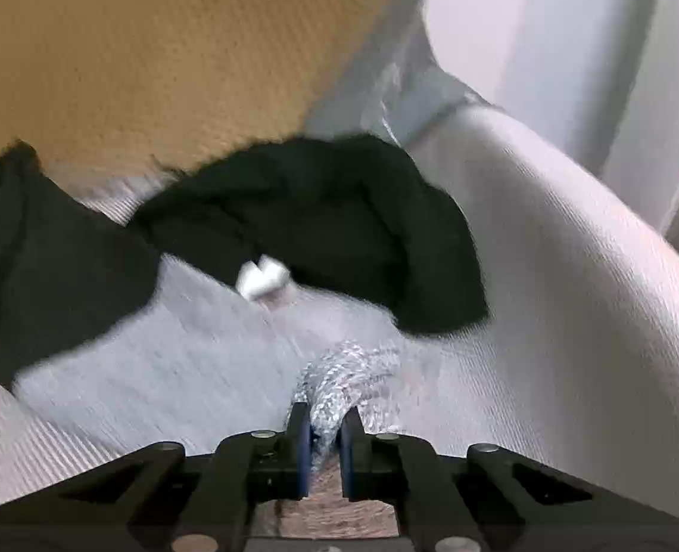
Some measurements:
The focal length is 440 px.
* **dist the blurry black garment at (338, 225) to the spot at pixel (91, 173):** 347 mm.
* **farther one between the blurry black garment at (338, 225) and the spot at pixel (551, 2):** The spot at pixel (551, 2).
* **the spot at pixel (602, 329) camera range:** 228 mm.
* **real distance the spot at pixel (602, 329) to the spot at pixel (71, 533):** 266 mm.
